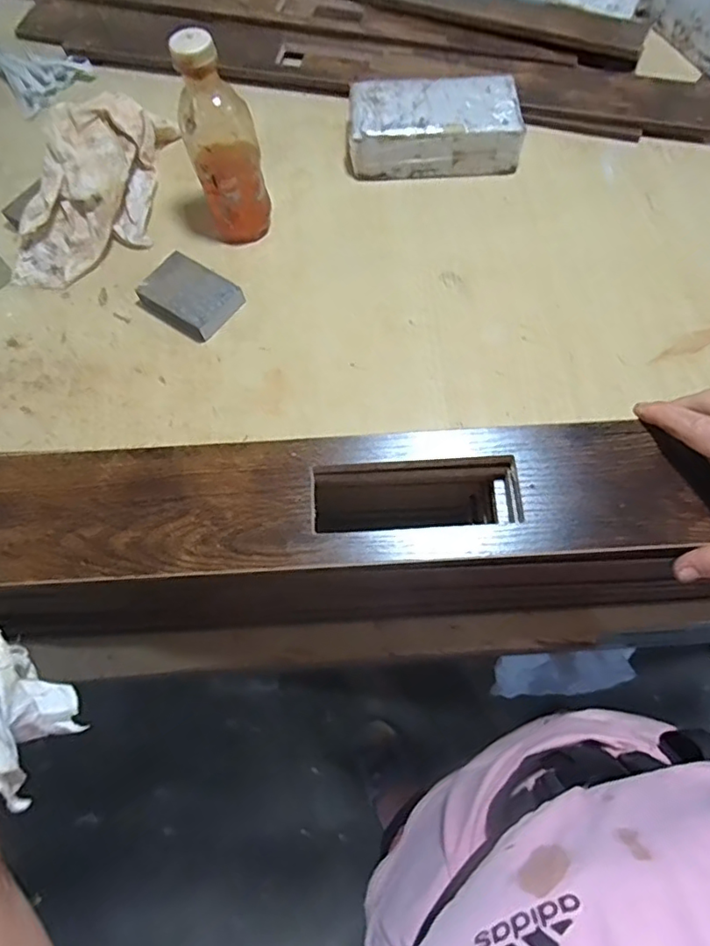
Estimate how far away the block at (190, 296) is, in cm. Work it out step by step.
Edges: (151, 272), (228, 320)
True size ≈ 10.2 cm
Size in pixels = √((228 − 151)² + (320 − 272)²) = 91 px
Focal length ≈ 570 px
Distance = focal length × true size / size in pixels = 570 × 10.2 / 91 = 63.9 cm
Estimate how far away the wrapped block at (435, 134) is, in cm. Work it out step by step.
Edges: (346, 132), (525, 124)
True size ≈ 22.1 cm
Size in pixels = √((525 − 346)² + (132 − 124)²) = 179 px
Distance = focal length × true size / size in pixels = 570 × 22.1 / 179 = 70.4 cm
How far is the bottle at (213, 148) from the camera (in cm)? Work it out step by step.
Edges: (184, 27), (256, 241)
True size ≈ 23.5 cm
Size in pixels = √((256 − 184)² + (241 − 27)²) = 226 px
Distance = focal length × true size / size in pixels = 570 × 23.5 / 226 = 59.3 cm
